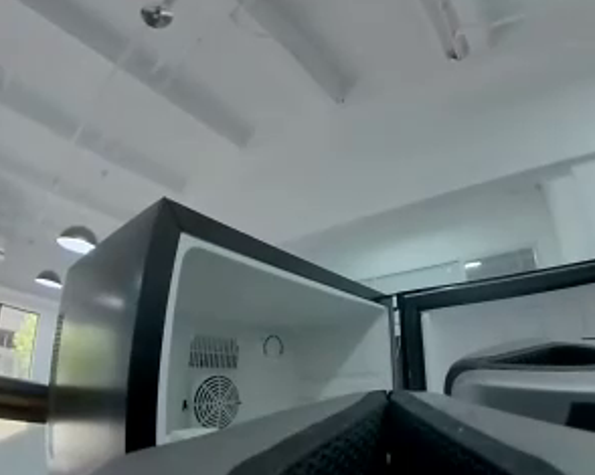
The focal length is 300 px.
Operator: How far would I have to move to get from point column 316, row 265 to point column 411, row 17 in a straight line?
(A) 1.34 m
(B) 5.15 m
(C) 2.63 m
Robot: C
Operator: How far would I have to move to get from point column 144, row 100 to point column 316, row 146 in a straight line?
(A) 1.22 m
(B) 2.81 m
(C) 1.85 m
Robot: C
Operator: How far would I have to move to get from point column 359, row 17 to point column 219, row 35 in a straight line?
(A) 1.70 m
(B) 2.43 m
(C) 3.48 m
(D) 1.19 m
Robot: D
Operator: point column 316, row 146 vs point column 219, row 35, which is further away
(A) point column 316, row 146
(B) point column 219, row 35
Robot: A
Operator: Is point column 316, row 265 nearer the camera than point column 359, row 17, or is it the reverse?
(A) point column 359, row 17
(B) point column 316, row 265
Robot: B
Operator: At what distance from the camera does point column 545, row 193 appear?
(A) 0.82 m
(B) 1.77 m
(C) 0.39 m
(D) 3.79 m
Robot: B
